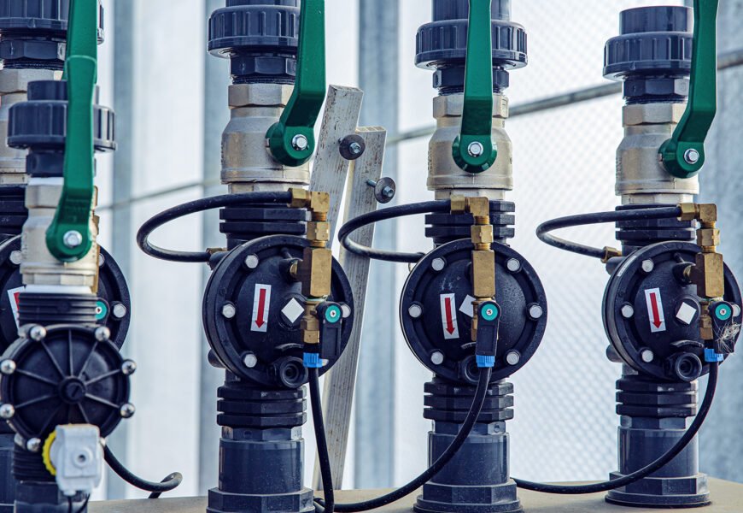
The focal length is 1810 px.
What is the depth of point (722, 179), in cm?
180.6
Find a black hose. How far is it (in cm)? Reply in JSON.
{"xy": [645, 469], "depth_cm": 154.8}
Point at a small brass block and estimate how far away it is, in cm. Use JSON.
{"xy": [709, 275], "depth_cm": 153.6}
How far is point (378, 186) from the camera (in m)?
1.716
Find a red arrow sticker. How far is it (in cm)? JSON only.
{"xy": [260, 308], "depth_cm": 146.0}
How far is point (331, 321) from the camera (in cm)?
143.9
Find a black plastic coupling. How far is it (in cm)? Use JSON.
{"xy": [652, 54], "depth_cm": 160.7}
